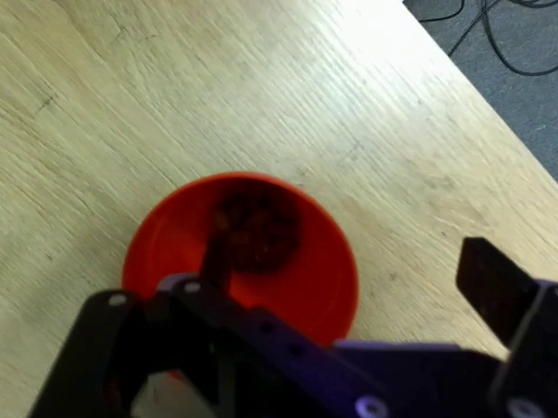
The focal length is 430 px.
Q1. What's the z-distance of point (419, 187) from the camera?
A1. From the viewpoint of this photo, point (419, 187) is 26.3 centimetres away.

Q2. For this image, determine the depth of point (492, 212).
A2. Point (492, 212) is at a depth of 26.5 centimetres.

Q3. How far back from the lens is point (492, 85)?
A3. From where the picture was taken, point (492, 85) is about 112.5 centimetres away.

